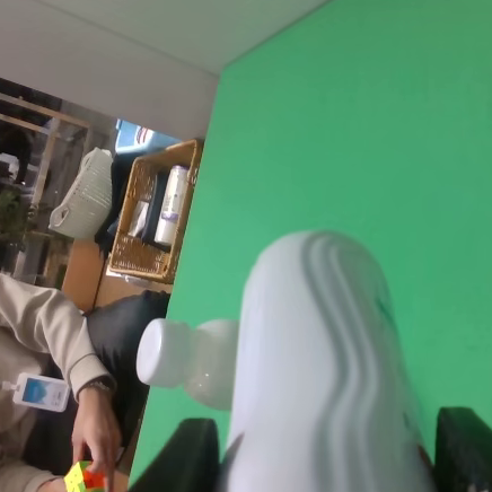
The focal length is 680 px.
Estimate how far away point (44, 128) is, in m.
3.681
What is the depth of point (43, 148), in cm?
368.6
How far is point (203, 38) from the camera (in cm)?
79.3
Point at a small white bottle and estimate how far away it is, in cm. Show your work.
Position in the image: (166, 230)
Opposite edges: (162, 243), (182, 166)
Apparent span = sqrt((182 - 162)^2 + (243 - 166)^2) = 80 px
Real span: about 15.8 cm
Distance = focal length * real span / apparent span = 680 * 15.8 / 80 = 134.3 cm
